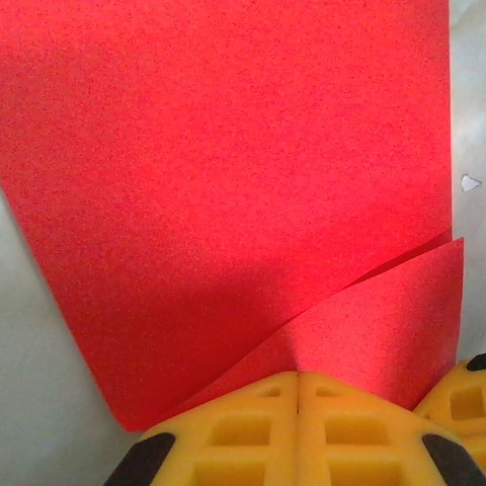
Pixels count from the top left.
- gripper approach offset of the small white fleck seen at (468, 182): 0.052m.
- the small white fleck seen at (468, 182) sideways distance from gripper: 0.053m right.
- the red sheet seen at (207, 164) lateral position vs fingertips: 0.016m left.
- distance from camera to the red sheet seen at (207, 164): 0.071m.
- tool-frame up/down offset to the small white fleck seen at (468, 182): 0.035m up.
